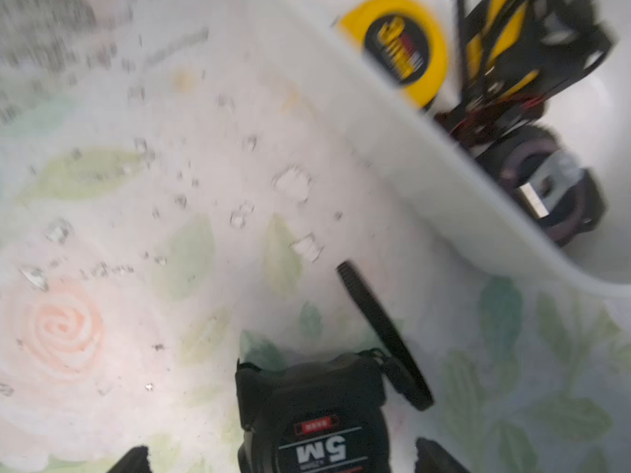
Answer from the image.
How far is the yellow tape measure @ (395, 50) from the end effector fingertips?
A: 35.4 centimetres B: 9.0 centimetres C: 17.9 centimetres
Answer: C
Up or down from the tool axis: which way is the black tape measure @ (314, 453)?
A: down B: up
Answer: A
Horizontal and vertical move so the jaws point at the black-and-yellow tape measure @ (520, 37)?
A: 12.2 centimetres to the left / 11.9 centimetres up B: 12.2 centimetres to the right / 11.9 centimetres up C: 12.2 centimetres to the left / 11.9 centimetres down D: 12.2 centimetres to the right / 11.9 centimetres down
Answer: B
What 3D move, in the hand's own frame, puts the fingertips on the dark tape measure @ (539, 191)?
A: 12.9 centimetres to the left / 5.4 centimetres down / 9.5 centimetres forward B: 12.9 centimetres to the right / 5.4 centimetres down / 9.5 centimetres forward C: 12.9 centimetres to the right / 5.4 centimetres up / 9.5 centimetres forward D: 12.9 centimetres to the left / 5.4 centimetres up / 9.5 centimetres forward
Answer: C
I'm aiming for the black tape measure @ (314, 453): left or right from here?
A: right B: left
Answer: A
